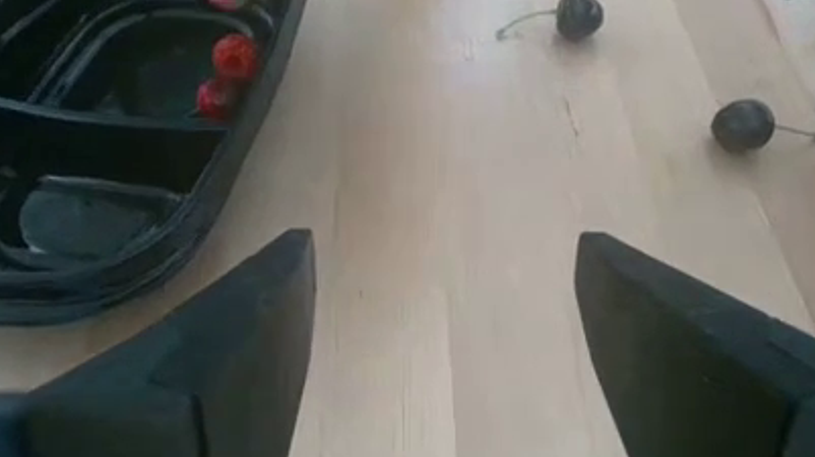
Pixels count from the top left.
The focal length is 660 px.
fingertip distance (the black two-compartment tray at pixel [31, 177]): 25 centimetres
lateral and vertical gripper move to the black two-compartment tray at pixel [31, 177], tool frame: left: 17 centimetres; down: 5 centimetres
